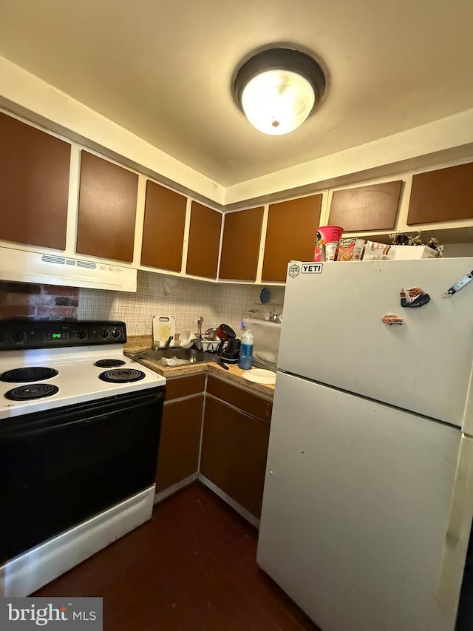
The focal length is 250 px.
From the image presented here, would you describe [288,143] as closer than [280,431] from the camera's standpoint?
No

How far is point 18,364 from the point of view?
1310mm

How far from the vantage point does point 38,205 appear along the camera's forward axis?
47.3 inches

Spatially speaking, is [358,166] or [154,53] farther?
[358,166]

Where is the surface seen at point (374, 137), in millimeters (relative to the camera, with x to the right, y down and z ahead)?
(706, -909, 1271)

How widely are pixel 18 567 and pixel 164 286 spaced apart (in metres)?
1.67

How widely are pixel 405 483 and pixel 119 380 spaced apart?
4.05ft

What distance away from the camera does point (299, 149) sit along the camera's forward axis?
4.68 ft

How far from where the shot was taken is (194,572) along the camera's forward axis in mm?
1234

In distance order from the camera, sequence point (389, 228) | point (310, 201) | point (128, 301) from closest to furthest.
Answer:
1. point (389, 228)
2. point (310, 201)
3. point (128, 301)

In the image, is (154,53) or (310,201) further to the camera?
(310,201)

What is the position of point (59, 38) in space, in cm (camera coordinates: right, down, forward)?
(-67, -104, 94)

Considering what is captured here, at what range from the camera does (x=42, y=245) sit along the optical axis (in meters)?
1.23

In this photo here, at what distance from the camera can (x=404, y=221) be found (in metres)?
1.24

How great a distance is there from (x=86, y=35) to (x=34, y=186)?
64 cm

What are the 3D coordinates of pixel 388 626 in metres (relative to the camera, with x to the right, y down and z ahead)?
(0.50, 1.02, 0.81)

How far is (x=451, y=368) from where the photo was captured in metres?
0.71

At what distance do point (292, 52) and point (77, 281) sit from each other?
4.52 ft

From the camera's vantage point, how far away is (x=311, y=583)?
1.01 meters

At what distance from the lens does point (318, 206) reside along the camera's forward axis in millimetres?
1518

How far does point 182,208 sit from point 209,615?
2.18m

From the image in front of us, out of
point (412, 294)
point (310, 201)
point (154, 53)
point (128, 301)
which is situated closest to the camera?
point (412, 294)

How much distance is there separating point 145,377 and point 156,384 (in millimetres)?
73
